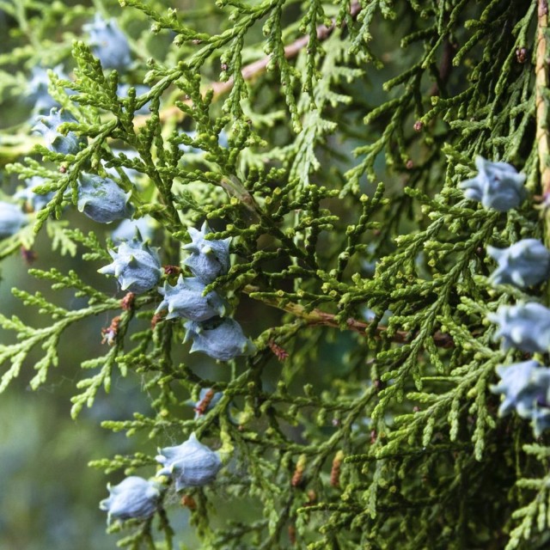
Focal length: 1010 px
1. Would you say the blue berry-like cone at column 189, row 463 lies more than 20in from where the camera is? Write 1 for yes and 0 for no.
0
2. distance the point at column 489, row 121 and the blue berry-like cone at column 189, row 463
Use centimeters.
11.9cm.
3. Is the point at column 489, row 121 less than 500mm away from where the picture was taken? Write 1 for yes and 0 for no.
1
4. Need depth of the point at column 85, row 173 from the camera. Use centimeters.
26.8cm.
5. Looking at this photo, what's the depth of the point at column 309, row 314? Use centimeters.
28.0cm.
